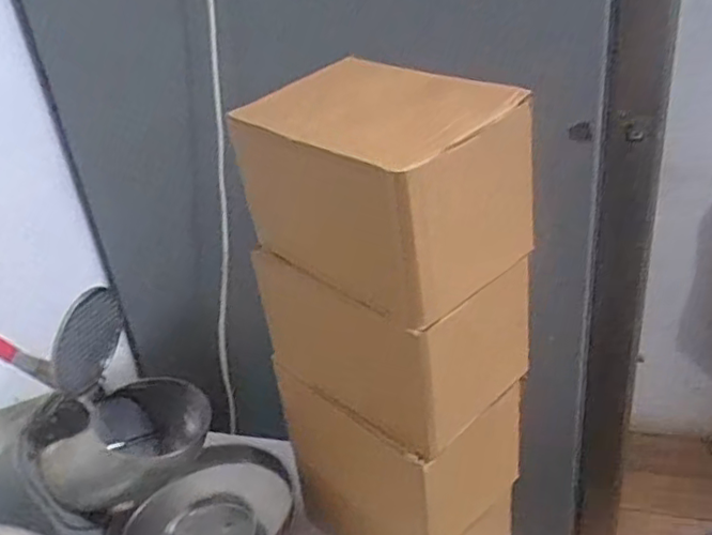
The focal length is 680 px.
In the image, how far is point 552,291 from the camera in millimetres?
915

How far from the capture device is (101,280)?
105.7 centimetres

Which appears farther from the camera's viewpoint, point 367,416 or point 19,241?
point 19,241

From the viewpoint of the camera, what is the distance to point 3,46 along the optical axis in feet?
2.83

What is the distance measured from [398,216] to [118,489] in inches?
18.17

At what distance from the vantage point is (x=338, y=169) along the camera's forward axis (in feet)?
1.54

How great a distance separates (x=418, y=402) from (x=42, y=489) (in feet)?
1.44

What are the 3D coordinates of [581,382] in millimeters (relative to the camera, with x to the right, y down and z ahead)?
(335, 171, 1013)

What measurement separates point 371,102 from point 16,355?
461 millimetres

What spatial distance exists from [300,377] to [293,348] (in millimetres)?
32

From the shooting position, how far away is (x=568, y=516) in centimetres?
111.9

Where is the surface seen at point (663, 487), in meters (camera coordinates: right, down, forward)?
(0.880, 0.629, 1.950)

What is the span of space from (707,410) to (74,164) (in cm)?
191.0

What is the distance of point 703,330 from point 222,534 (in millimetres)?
1568

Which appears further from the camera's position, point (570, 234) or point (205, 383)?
point (205, 383)

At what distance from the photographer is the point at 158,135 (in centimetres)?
91.6

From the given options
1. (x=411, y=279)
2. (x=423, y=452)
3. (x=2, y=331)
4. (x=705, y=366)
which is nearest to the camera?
(x=411, y=279)

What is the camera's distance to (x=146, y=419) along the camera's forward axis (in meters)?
0.77

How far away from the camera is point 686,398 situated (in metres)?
2.04

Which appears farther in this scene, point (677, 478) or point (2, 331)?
point (677, 478)

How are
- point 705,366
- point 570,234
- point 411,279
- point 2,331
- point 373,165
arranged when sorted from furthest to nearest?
point 705,366 > point 2,331 > point 570,234 > point 411,279 > point 373,165

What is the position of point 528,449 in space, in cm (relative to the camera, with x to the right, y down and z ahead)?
(27.4, 29.0, 108.2)

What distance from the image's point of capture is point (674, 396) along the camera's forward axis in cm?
205.1
